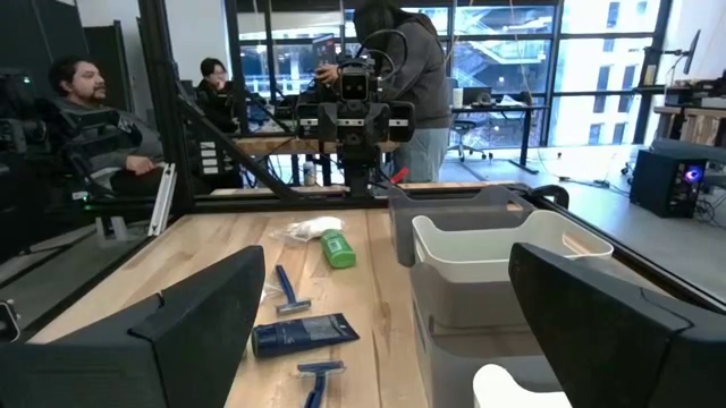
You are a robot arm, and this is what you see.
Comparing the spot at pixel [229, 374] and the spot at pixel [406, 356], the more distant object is the spot at pixel [406, 356].
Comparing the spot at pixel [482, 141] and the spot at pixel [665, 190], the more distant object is the spot at pixel [482, 141].
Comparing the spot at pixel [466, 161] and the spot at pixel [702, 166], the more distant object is the spot at pixel [466, 161].
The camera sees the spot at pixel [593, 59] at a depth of 4.23m.
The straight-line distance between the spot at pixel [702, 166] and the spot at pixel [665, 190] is 0.31m.
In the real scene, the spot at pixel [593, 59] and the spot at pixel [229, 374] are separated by 5.24m, point to point.
